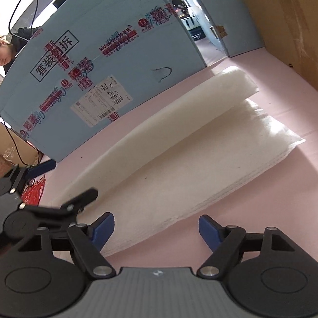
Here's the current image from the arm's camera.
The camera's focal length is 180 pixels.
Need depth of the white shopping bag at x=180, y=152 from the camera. Somewhere near 20.2 cm.
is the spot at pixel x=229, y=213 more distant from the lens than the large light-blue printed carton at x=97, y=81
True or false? false
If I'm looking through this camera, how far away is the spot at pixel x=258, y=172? 15.8 cm from the camera.
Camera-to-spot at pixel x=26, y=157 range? About 59.6 cm.
